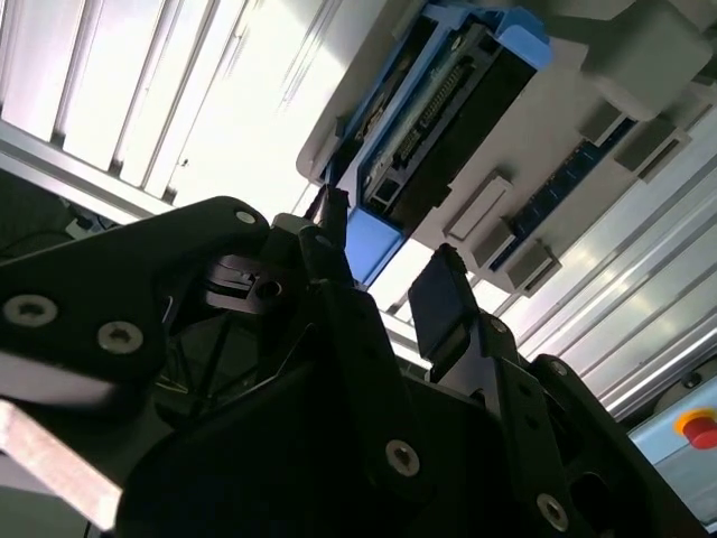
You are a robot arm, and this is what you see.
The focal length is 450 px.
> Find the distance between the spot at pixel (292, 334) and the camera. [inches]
About 3.8 inches.
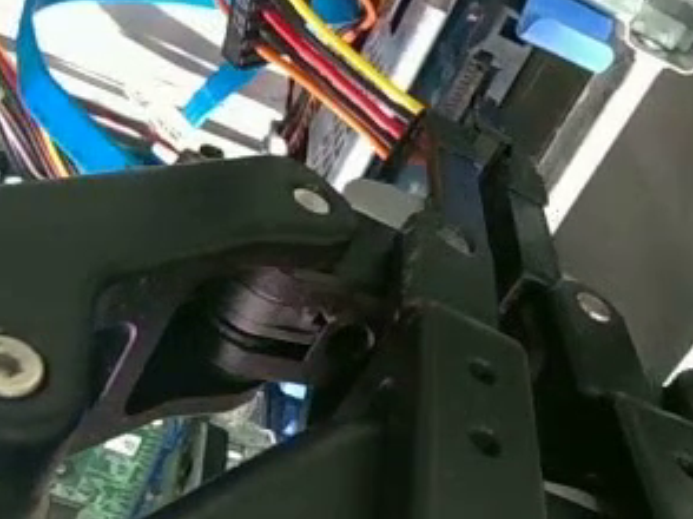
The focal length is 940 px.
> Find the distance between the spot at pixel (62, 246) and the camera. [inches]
About 3.3 inches.
